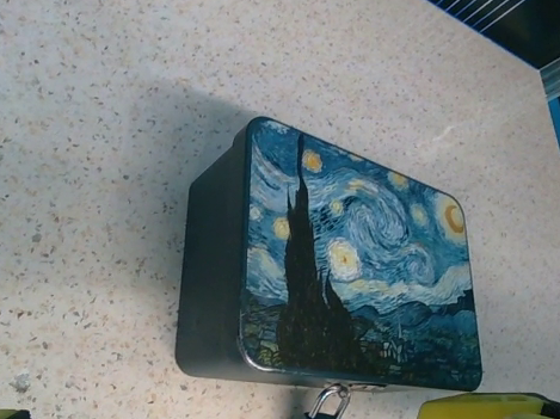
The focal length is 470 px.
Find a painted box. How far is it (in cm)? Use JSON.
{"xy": [374, 266], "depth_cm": 25.2}
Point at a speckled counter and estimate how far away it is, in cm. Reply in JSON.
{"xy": [51, 159], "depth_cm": 24.9}
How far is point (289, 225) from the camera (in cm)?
22.7
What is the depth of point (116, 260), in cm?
25.4
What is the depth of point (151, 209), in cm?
27.3
